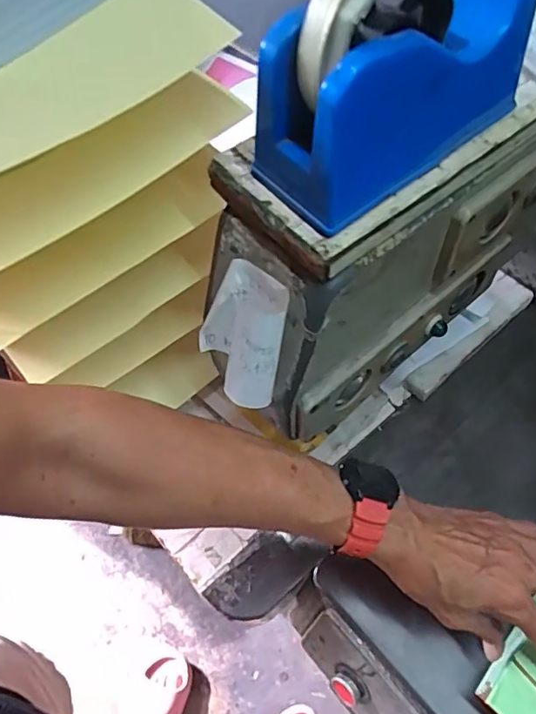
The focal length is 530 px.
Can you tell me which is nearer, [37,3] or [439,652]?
[37,3]

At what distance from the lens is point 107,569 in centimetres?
134.9

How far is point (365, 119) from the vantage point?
0.852ft

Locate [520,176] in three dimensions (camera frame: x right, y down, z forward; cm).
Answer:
(16.8, -12.0, 35.1)

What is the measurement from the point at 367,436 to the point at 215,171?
31.5 cm

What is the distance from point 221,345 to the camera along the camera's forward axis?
374mm

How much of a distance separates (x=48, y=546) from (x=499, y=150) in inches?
55.43

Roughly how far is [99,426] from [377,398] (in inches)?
12.53

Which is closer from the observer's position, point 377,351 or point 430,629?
point 377,351

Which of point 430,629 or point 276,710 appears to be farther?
point 276,710

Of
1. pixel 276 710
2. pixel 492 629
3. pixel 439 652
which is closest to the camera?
pixel 492 629

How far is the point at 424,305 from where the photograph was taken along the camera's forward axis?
1.311ft

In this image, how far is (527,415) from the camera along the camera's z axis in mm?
546

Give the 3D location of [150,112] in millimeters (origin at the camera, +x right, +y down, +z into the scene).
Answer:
(-63, -132, 294)

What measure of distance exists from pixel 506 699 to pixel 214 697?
3.270 feet

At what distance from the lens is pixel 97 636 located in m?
1.262

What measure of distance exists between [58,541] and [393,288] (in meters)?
1.317

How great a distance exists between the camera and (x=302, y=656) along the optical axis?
3.954 feet

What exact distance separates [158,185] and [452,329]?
35.8 cm

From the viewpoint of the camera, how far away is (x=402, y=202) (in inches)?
11.67

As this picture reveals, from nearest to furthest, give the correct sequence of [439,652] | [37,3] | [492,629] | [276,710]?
[37,3], [492,629], [439,652], [276,710]

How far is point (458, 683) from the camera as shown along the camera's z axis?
0.421m

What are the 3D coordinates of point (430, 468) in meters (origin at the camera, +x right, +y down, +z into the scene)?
(0.159, 0.109, 0.510)
